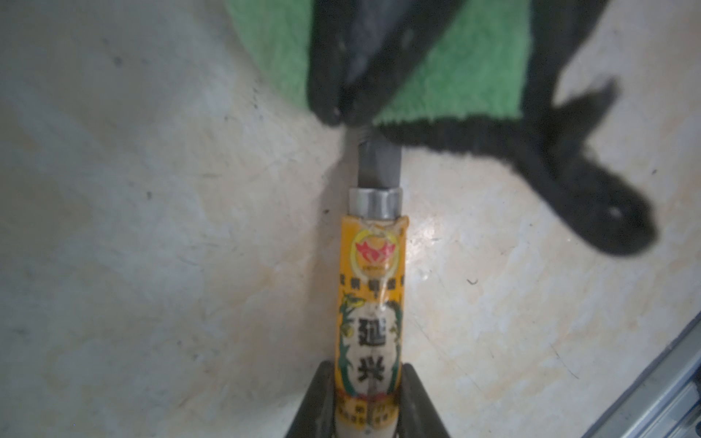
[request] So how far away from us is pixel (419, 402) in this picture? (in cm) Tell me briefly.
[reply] Looks like 6.3 cm.
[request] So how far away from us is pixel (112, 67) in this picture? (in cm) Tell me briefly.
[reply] Looks like 6.0 cm.
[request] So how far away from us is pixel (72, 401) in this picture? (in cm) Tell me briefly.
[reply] Looks like 7.2 cm.
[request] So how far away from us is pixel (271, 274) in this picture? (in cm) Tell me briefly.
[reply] Looks like 8.1 cm.
